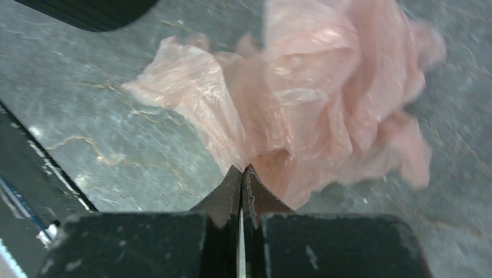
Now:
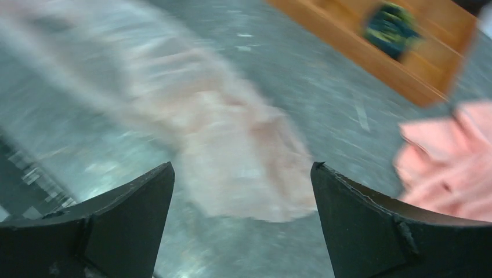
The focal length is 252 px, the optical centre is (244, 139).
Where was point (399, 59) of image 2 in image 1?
out of view
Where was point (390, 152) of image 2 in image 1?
out of view
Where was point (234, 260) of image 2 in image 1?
out of view
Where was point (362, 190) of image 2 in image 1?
on the gripper
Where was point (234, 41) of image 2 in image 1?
out of view
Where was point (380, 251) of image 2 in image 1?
on the gripper
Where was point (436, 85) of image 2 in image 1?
out of view
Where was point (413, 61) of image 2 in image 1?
out of view
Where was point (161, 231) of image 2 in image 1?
on the gripper
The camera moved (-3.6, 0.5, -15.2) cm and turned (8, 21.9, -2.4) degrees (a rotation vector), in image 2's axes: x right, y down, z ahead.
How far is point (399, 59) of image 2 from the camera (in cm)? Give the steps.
Same point in image 1: out of view, so can't triangulate
Depth by eye ≈ 38.7 cm
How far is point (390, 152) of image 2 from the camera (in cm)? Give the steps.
Same point in image 1: out of view, so can't triangulate
Depth by eye ≈ 41.0 cm
